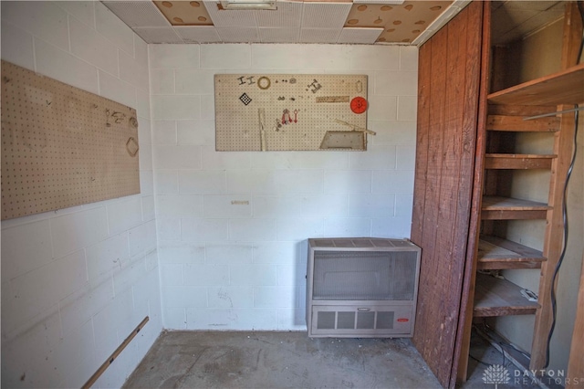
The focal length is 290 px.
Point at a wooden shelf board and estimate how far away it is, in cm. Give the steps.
Pixel: (517, 161)
Endpoints: (484, 161), (556, 157)
Size in pixels = sqrt((556 - 484)**2 + (161 - 157)**2) = 72 px
Physical size ~ 43.5 cm
Depth = focal length * physical size / size in pixels = 290 * 43.5 / 72 = 175.2 cm
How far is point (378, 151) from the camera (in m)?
2.258
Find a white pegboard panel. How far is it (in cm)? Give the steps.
Pixel: (287, 110)
Endpoints: (216, 114), (366, 107)
Size in pixels = sqrt((366 - 216)**2 + (114 - 107)**2) = 150 px
Physical size ~ 115.6 cm
Depth = focal length * physical size / size in pixels = 290 * 115.6 / 150 = 223.5 cm
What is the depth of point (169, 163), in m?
2.244
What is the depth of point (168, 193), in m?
2.264
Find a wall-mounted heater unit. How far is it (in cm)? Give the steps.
Pixel: (361, 288)
Endpoints: (307, 292), (417, 282)
Size in pixels = sqrt((417 - 307)**2 + (292 - 282)**2) = 110 px
Physical size ~ 82.2 cm
Depth = focal length * physical size / size in pixels = 290 * 82.2 / 110 = 216.7 cm
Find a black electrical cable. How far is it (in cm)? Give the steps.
Pixel: (566, 235)
Endpoints: (547, 366), (577, 106)
Size in pixels = sqrt((577 - 547)**2 + (366 - 106)**2) = 262 px
Physical size ~ 157.7 cm
Depth = focal length * physical size / size in pixels = 290 * 157.7 / 262 = 174.6 cm
